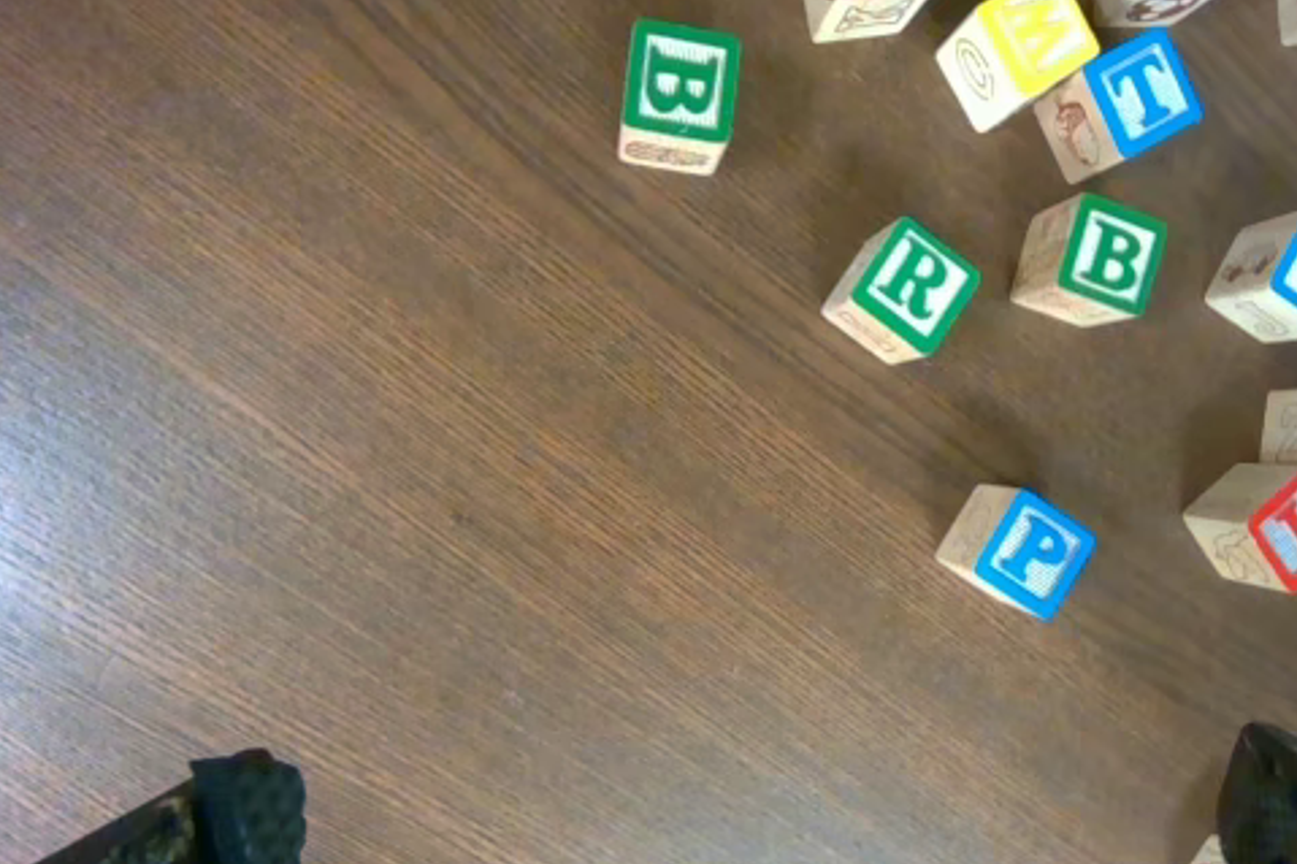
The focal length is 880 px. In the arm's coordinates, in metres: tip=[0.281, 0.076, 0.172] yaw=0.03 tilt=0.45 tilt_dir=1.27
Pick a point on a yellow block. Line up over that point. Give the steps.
Yellow block: pixel (1024, 44)
Spot straight below the gripper: (641, 573)
Offset right in the image ≈ 0.110 m
Offset up in the image ≈ 0.158 m
Image right, in the arm's axes = (cos(yaw), sin(yaw)) = (cos(0.03), sin(0.03)) = (1.000, 0.030)
Image up, in the arm's axes = (-sin(yaw), cos(yaw)) = (-0.030, 1.000)
Move = offset right × image right + offset up × image up = 0.110 × (1.000, 0.030) + 0.158 × (-0.030, 1.000) = (0.105, 0.161) m
New position = tip + move = (0.281, 0.076) + (0.105, 0.161) = (0.386, 0.237) m
Distance to move = √(0.105² + 0.161²) = 0.192 m
Lined up already (within 0.02 m)? 0.192 ≥ 0.02, so no
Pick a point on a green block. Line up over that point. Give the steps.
Green block: pixel (916, 288)
Spot straight below the gripper: (641, 573)
Offset right in the image ≈ 0.078 m
Offset up in the image ≈ 0.086 m
Image right, in the arm's axes = (cos(yaw), sin(yaw)) = (cos(0.03), sin(0.03)) = (1.000, 0.030)
Image up, in the arm's axes = (-sin(yaw), cos(yaw)) = (-0.030, 1.000)
Move = offset right × image right + offset up × image up = 0.078 × (1.000, 0.030) + 0.086 × (-0.030, 1.000) = (0.075, 0.088) m
New position = tip + move = (0.281, 0.076) + (0.075, 0.088) = (0.356, 0.164) m
Distance to move = √(0.075² + 0.088²) = 0.116 m
Lined up already (within 0.02 m)? 0.116 ≥ 0.02, so no
